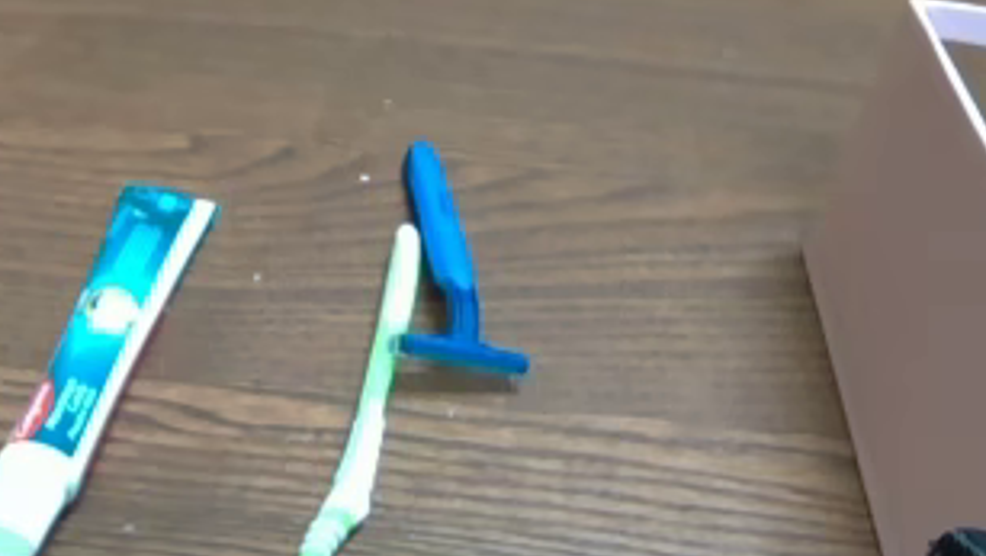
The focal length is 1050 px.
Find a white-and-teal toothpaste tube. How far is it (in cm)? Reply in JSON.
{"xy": [162, 223], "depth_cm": 34.3}
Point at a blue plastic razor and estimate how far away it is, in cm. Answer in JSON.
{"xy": [454, 348], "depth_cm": 31.4}
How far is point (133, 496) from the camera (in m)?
0.276
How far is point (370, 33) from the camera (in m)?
0.479
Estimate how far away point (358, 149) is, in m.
0.408
